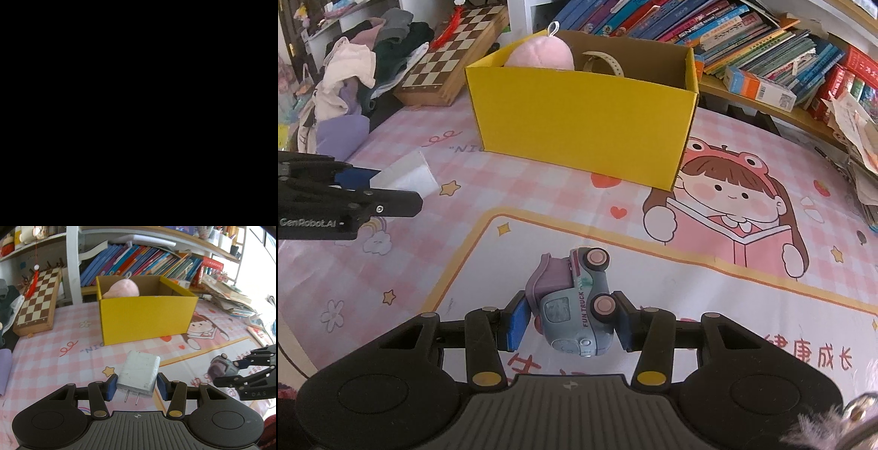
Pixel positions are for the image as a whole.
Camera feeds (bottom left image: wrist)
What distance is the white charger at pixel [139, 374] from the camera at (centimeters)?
13.5 centimetres.
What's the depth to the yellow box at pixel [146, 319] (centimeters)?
28.3 centimetres.
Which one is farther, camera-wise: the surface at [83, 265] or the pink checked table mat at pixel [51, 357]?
The surface at [83, 265].
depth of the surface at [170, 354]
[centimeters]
29.8 centimetres.
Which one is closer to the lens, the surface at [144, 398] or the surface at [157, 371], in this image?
The surface at [157, 371].
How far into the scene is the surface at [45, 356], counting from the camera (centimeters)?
25.6 centimetres.
